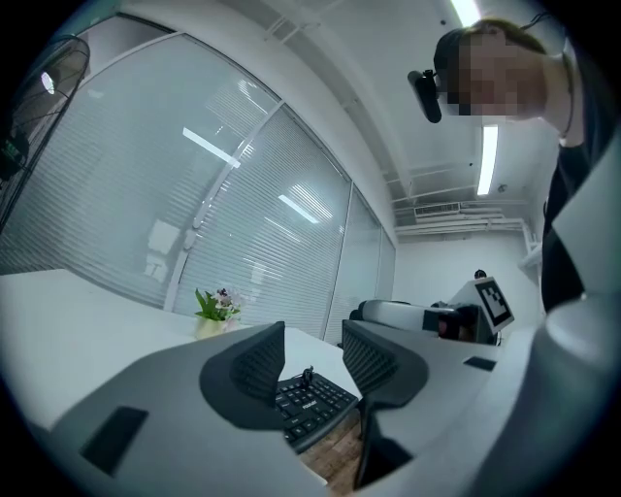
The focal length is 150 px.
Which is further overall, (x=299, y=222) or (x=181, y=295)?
(x=299, y=222)

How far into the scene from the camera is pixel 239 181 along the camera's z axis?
0.678 meters

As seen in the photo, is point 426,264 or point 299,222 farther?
point 426,264

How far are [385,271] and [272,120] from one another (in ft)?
8.064

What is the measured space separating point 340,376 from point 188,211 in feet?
2.761

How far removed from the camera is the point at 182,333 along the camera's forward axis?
0.335m

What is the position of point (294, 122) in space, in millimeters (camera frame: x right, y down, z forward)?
(-127, -1025, 969)

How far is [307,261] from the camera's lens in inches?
39.54

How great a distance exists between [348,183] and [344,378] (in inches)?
63.97

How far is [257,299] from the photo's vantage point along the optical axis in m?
0.737

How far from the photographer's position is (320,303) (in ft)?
3.587

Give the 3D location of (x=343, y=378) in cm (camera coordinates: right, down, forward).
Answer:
(10.5, 40.3, 36.7)

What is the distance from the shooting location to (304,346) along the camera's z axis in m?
0.598

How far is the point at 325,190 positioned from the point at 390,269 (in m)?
2.065

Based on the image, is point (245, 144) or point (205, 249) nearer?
point (205, 249)

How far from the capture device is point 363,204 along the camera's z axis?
1.741 meters

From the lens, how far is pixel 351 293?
4.686 ft

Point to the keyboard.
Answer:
(310, 404)
